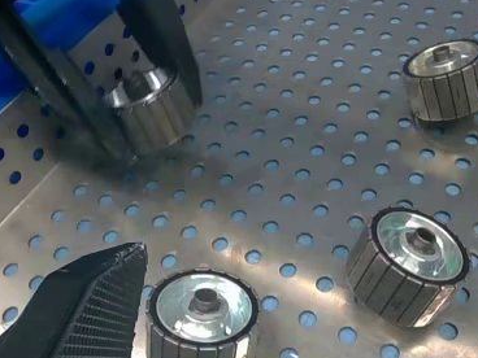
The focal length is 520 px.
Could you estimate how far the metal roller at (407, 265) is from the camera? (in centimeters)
Around 17.7 cm

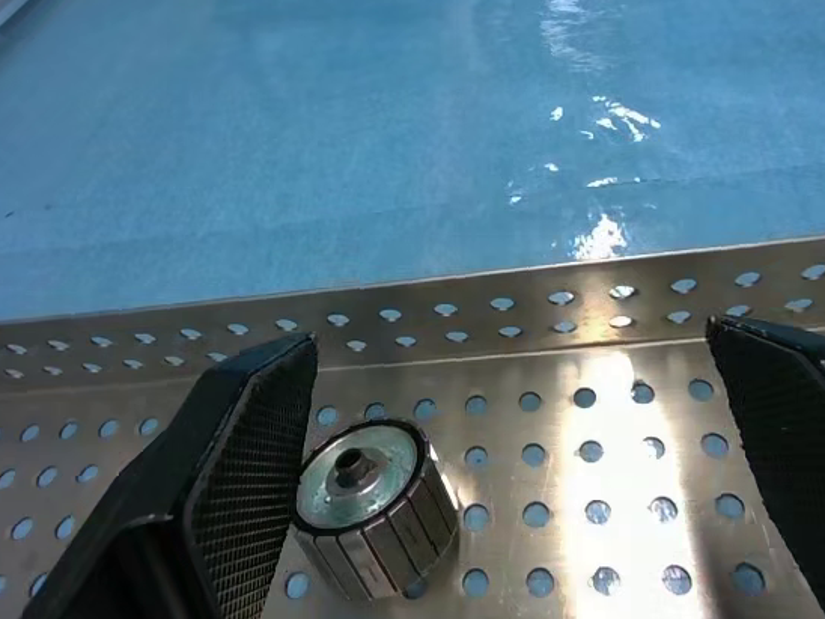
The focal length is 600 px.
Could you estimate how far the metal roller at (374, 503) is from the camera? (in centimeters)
Around 12.4 cm

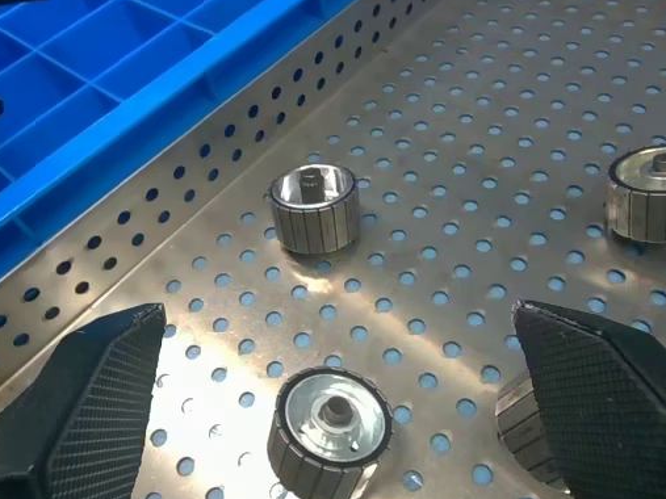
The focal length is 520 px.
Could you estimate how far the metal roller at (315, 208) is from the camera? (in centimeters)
Around 21.8 cm

